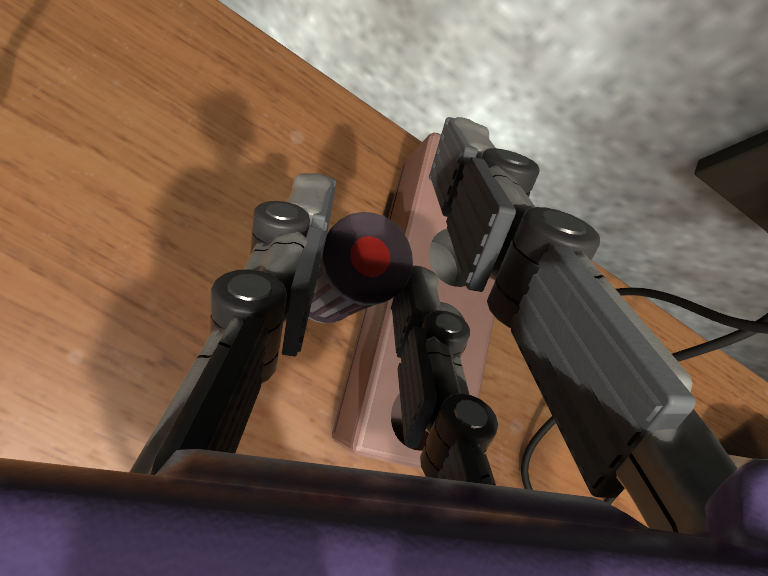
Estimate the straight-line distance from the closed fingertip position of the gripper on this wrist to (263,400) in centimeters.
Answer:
18.0

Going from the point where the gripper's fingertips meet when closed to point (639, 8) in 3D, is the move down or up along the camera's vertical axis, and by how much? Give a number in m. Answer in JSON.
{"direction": "up", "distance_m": 0.114}

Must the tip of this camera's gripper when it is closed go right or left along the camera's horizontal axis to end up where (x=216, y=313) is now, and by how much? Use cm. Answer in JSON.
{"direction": "left", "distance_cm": 3.0}

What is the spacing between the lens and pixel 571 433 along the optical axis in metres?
0.069

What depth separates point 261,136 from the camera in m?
0.317

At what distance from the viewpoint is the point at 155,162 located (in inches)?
11.49

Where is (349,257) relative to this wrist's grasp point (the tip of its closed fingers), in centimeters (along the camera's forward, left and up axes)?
(1.0, 0.8, -0.4)

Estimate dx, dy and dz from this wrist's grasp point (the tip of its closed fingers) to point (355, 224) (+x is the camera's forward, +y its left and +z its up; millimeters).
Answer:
(13, 7, 7)

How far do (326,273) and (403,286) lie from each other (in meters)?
0.027

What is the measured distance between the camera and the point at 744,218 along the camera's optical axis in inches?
11.62

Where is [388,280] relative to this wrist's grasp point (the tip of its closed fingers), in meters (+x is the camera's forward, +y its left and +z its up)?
(0.013, -0.005, -0.011)

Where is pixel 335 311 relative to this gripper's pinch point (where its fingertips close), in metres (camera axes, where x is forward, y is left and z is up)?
(0.047, 0.017, -0.024)

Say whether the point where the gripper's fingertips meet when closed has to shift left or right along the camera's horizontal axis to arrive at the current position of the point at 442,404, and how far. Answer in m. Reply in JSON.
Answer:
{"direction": "right", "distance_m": 0.018}

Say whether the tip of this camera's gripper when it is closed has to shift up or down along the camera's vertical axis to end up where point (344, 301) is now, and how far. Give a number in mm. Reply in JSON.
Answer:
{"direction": "down", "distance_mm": 19}

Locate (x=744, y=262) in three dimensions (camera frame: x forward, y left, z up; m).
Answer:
(0.329, -0.251, 0.018)

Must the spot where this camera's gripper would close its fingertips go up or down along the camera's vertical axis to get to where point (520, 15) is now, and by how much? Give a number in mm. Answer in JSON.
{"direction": "up", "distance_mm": 127}

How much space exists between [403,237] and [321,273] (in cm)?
3.1

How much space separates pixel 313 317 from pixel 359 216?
6.7 cm

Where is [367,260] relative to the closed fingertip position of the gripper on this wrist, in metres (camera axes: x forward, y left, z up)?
(0.012, 0.002, -0.005)

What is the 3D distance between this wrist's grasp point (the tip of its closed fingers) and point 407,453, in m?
0.153
